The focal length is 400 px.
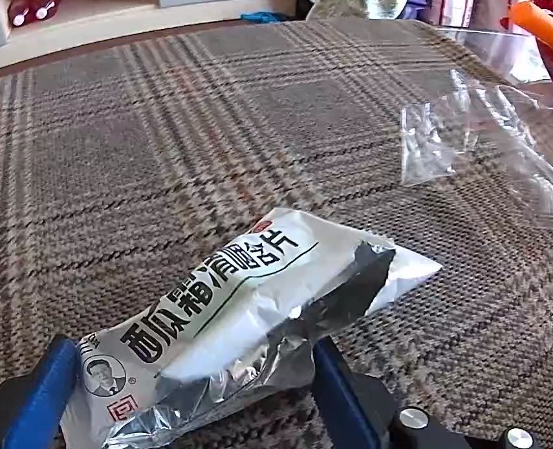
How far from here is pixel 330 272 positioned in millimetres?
102

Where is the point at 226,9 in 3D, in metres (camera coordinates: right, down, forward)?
(-0.137, -0.729, 1.207)

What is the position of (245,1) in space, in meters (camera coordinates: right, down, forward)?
(-0.072, -0.759, 1.209)

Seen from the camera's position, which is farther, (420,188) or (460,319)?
(420,188)

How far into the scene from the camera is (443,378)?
12.5 cm

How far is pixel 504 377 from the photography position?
0.417ft

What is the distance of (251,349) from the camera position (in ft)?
0.30

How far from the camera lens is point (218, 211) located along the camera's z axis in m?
0.16

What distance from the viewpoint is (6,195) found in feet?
0.51

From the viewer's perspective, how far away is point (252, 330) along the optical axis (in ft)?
0.30

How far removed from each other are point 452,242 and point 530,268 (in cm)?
4.6

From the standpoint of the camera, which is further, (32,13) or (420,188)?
(32,13)

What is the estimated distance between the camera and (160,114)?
20.3cm

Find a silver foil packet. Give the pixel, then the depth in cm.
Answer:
[225,326], 8.7 cm

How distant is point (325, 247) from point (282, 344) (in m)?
0.03

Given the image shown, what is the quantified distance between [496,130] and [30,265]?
10.88 inches

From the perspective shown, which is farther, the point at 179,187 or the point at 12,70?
the point at 12,70

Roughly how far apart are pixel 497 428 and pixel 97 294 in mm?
155
